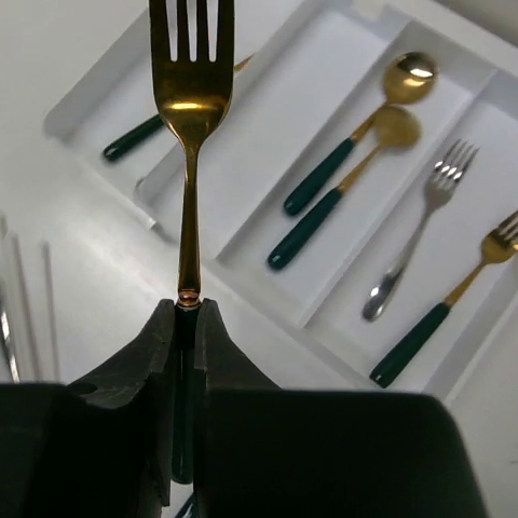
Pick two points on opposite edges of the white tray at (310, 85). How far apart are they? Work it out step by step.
Physical size ≈ 24.7 cm
Edge pixels: (247, 68), (478, 250)
Size in the image = √((478 - 247)² + (250 - 68)²) = 294 px
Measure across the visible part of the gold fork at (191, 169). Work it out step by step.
Physical size ≈ 7.3 cm
Edge pixels: (191, 60), (191, 307)
Size in the image = 307 - 60 = 247 px
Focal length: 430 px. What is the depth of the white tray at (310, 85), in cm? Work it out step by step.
Distance from the camera = focal length · physical size / size in the image = 430 · 24.7 / 294 = 36.1 cm
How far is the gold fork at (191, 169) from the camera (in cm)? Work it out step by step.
Distance from the camera = focal length · physical size / size in the image = 430 · 7.3 / 247 = 12.7 cm
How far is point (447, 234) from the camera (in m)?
0.34
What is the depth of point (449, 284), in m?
0.33
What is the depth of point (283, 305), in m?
0.33
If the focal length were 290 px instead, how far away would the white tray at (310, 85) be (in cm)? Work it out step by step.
Distance from the camera = focal length · physical size / size in the image = 290 · 24.7 / 294 = 24.4 cm
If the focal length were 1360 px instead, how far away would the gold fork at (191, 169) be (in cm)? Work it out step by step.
Distance from the camera = focal length · physical size / size in the image = 1360 · 7.3 / 247 = 40.2 cm
